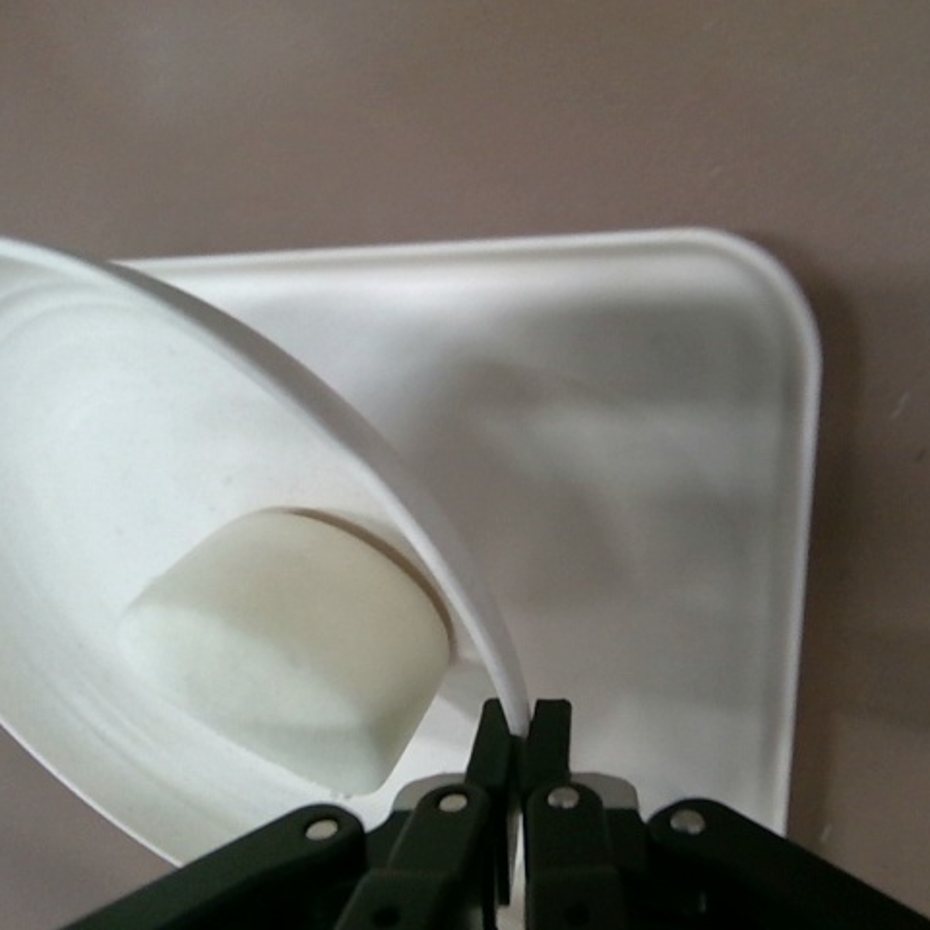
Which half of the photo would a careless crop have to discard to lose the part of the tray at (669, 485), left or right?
right
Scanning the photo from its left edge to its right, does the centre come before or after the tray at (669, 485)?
before
